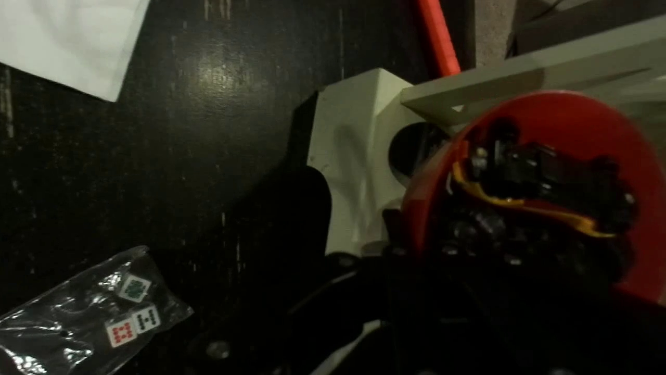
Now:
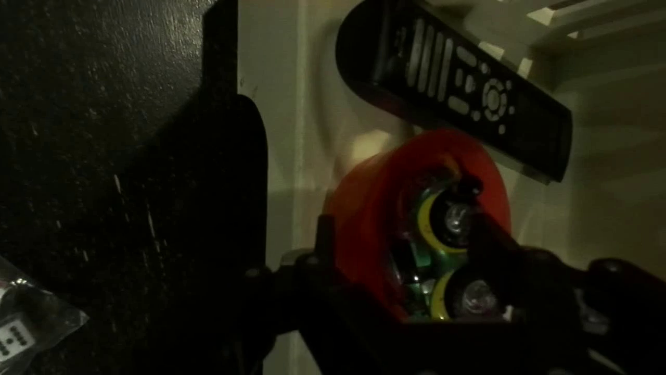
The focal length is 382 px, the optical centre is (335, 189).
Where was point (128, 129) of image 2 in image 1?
[236, 182]
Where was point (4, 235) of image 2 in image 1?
[152, 245]
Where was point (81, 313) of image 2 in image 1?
[189, 308]
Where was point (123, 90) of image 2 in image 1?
[238, 156]
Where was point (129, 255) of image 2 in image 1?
[221, 271]
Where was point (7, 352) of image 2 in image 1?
[143, 327]
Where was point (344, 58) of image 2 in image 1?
[394, 157]
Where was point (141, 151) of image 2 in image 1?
[241, 198]
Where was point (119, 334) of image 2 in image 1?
[204, 329]
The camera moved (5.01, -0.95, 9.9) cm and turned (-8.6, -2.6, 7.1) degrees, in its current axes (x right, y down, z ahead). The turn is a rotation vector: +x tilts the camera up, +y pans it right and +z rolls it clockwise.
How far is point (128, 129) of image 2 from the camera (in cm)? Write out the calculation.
Same point in image 1: (236, 182)
Lens distortion: small
Without the rotation = (236, 182) rotated by (8.6, 2.6, -7.1) degrees = (250, 136)
Parallax in x = 250 − 128 = 122 px
Pixels from centre = 250 − 335 = -85 px
Depth = (focal length × move right − pixels from centre × move ahead) / parallax = (382 × 5.01 − (-85) × 9.9) / 122 = (1913.82 − (-841.5)) / 122 = 2755.32 / 122 = 22.6 cm
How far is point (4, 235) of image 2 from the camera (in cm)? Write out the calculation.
Same point in image 1: (152, 245)
Lens distortion: small
Without the rotation = (152, 245) rotated by (8.6, 2.6, -7.1) degrees = (180, 207)
Parallax in x = 180 − 4 = 176 px
Pixels from centre = 180 − 335 = -155 px
Depth = (focal length × move right − pixels from centre × move ahead) / parallax = (382 × 5.01 − (-155) × 9.9) / 176 = (1913.82 − (-1534.5)) / 176 = 3448.32 / 176 = 19.6 cm
